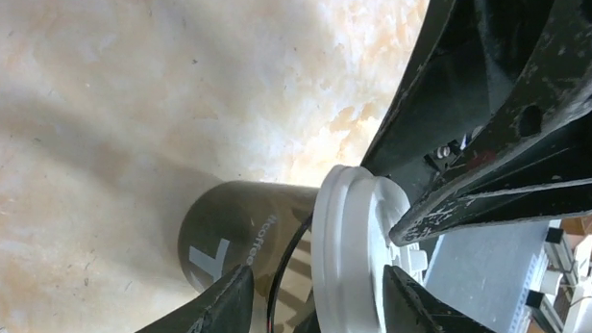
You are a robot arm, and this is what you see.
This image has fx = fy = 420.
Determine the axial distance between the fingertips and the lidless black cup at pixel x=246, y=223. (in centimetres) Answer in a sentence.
Depth-wise, along the approach, the lidless black cup at pixel x=246, y=223 lies in front of the fingers by 3.1 cm.

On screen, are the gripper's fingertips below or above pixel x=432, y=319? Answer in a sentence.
The gripper's fingertips appear above pixel x=432, y=319 in the camera image.

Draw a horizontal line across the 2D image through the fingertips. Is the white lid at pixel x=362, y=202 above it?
Yes.

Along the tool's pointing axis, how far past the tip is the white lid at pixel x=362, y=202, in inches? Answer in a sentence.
In the pointing direction, the distance still to close between the jaws and the white lid at pixel x=362, y=202 is 0.8 in.

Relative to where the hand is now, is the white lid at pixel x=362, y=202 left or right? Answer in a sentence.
The lateral correction needed for the white lid at pixel x=362, y=202 is to the right.

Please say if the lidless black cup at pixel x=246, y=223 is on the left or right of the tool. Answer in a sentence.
To grasp the lidless black cup at pixel x=246, y=223, the jaws have to slide left.

